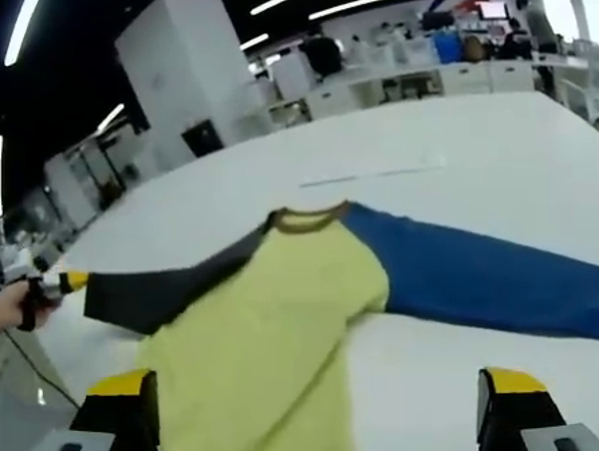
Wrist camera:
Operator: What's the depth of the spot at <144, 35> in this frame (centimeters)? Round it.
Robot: Depth: 238 cm.
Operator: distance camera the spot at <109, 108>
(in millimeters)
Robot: It's roughly 4335 mm from the lens.
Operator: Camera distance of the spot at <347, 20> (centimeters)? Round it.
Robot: The depth is 509 cm.
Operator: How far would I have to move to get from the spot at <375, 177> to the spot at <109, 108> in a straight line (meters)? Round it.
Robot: approx 5.91 m
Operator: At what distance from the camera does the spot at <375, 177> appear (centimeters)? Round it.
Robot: Maybe 51 cm.
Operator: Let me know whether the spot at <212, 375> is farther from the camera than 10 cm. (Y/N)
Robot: Y.
